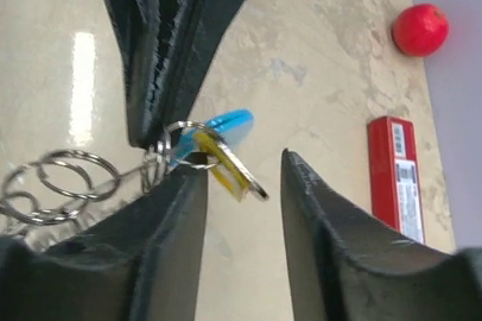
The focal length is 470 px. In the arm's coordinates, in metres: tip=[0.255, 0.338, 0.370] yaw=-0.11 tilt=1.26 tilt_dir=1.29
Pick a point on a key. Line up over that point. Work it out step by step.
Key: at (209, 144)
Spot straight below the gripper: (69, 230)
Offset right in the picture ~ -0.009 m (as if seen from straight overhead; perspective puts the point's pixel right of the landing spot)
Offset up in the picture ~ 0.004 m
Picture right, in the arm's axes = (cos(yaw), sin(yaw)) = (cos(-0.11), sin(-0.11)) = (0.994, -0.110)
Picture up, in the arm's axes = (-sin(yaw), cos(yaw)) = (0.110, 0.994)
Move = offset right * picture right + offset up * picture up = -0.009 * (0.994, -0.110) + 0.004 * (0.110, 0.994) = (-0.009, 0.005) m
New position = tip + move = (0.255, 0.338) + (-0.009, 0.005) = (0.246, 0.343) m
Distance to move = sqrt((-0.009)**2 + 0.005**2) = 0.010 m
Lined up before moving (within 0.02 m)? 0.010 < 0.02, so yes
